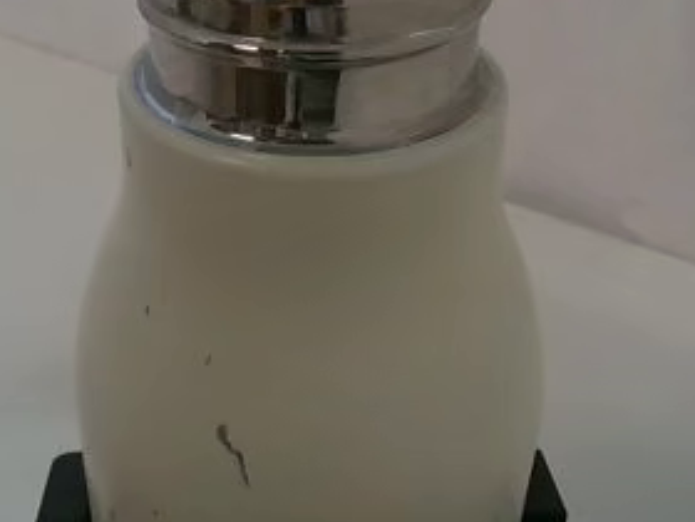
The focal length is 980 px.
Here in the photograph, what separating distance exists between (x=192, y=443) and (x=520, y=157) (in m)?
0.346

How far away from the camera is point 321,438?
0.415 ft

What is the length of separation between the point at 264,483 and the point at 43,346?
0.888 feet

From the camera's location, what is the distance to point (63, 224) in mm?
445

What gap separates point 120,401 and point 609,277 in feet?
1.080

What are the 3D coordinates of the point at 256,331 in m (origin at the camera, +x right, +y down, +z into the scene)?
(-0.011, 0.009, 0.122)

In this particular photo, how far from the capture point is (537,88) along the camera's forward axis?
16.92 inches

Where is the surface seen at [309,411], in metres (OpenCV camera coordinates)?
(-0.005, 0.019, 0.125)

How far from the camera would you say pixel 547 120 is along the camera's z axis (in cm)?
43.6

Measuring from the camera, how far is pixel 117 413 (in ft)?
0.447

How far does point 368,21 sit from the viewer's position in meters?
0.108

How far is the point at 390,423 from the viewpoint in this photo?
128 mm

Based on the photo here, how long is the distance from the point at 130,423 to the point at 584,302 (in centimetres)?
30.9

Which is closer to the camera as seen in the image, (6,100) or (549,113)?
(549,113)

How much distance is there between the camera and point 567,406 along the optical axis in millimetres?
367

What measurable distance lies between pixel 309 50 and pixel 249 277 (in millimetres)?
29

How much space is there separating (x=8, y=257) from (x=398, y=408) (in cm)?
33.5

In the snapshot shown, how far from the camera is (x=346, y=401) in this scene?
0.411ft

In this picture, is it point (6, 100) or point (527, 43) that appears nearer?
point (527, 43)

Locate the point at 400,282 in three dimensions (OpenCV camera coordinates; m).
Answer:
(0.006, 0.002, 0.122)
